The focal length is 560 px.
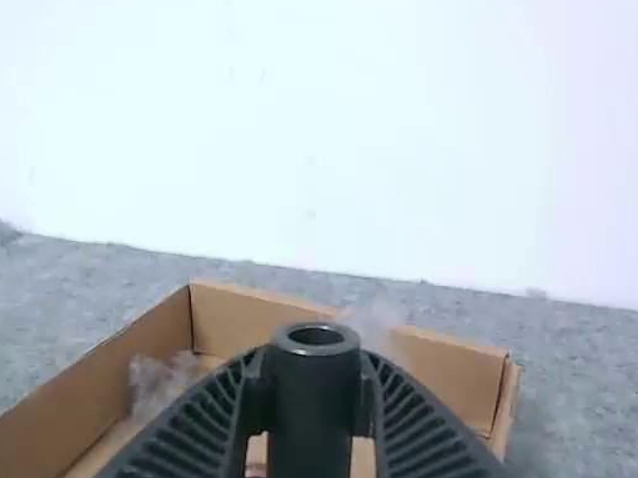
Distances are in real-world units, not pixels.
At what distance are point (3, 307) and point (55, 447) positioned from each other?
0.169 metres

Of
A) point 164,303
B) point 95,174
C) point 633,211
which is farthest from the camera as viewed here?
point 95,174

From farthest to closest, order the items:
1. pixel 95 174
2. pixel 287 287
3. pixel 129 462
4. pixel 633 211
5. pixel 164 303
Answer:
pixel 95 174 → pixel 287 287 → pixel 633 211 → pixel 164 303 → pixel 129 462

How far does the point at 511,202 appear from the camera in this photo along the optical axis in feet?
1.064

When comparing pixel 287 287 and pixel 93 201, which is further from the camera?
pixel 93 201

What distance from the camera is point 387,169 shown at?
340mm

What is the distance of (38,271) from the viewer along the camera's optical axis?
39.8cm

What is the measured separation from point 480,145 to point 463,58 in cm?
4.9

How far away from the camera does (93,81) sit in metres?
0.380

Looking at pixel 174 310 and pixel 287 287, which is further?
pixel 287 287

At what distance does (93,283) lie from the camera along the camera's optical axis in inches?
14.83

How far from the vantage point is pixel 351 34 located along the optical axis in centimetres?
31.4

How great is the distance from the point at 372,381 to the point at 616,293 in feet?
0.887

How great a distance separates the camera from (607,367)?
0.276 meters

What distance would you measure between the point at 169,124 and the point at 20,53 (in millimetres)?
113

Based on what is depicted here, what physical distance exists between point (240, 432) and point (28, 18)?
1.214 feet

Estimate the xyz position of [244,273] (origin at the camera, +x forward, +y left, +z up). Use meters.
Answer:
(0.383, 0.051, -0.024)

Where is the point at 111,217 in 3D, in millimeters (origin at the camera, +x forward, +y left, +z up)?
(423, 152, 15)

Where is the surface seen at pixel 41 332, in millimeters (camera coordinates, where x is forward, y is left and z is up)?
(325, 155, -53)

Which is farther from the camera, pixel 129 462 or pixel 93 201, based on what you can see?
pixel 93 201

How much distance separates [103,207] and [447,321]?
10.33 inches

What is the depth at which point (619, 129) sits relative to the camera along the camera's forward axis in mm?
291

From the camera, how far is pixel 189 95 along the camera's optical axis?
0.362 metres
